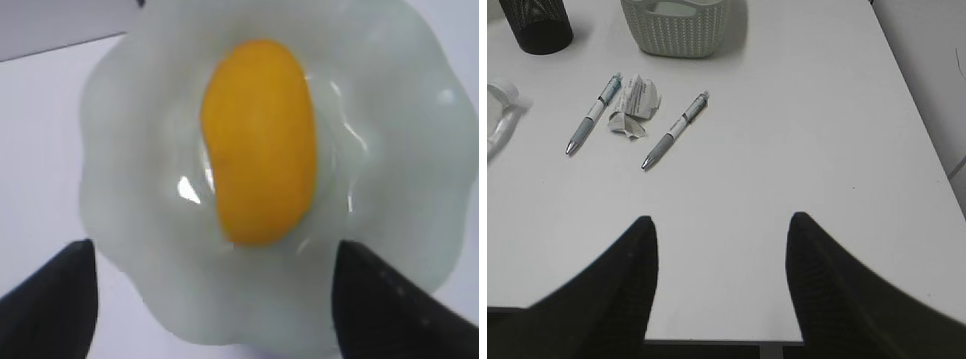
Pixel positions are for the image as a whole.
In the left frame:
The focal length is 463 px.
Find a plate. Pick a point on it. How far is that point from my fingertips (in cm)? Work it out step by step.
Where the fingertips would meet: pixel (211, 273), depth ≈ 12.0 cm
Plate: pixel (393, 110), depth ≈ 26.9 cm
Forward = object depth − fingertip depth = 26.9 − 12.0 = 14.9 cm
Right of the fingertips ≈ 10.7 cm
Down from the fingertips ≈ -5.4 cm
Distance = √(forward² + right² + down²) = √(14.9² + 10.7² + (-5.4)²) = 19.1 cm
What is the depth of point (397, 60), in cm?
25.8
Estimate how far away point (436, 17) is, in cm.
30.4
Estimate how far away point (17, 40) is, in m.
0.290
